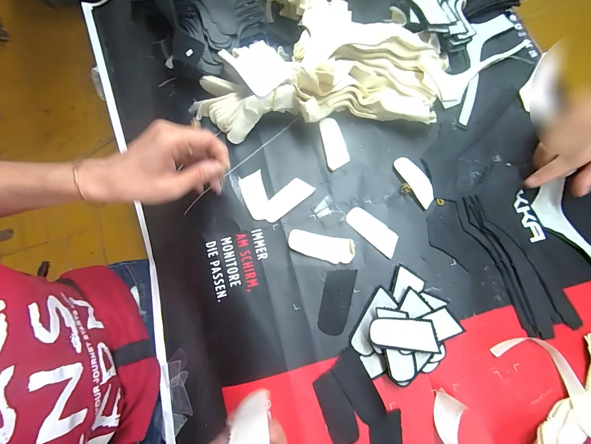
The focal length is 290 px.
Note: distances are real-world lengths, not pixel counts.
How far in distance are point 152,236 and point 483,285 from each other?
427 mm

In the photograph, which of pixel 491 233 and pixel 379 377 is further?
pixel 491 233

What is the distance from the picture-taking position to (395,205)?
1.163 ft

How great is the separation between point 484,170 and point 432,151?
68 millimetres

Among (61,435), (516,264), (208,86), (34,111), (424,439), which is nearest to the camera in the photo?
(61,435)

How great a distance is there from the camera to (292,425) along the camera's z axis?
300 millimetres

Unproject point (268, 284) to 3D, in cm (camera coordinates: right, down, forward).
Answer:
(-3.2, 7.1, 33.1)

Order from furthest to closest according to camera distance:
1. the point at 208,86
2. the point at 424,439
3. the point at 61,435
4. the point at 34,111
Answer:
the point at 34,111, the point at 208,86, the point at 424,439, the point at 61,435

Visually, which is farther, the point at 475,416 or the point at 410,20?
the point at 410,20

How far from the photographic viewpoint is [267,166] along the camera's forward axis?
0.365 m

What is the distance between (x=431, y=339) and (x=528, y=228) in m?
0.187

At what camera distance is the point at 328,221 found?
0.349 meters

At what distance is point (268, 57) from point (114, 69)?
0.293 metres

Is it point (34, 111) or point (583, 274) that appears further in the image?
point (34, 111)

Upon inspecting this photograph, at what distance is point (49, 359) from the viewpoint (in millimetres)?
226

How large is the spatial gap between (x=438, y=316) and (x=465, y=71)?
0.323 m

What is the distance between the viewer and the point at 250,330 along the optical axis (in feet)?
1.065

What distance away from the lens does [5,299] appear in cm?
20.5

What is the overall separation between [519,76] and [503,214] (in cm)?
19.2

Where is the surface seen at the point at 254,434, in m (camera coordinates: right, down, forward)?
(-0.029, 0.152, 0.206)

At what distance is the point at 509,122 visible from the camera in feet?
1.229

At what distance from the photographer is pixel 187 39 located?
34.2cm

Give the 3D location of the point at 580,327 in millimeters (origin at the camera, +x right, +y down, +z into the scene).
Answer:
(316, 117, 320)
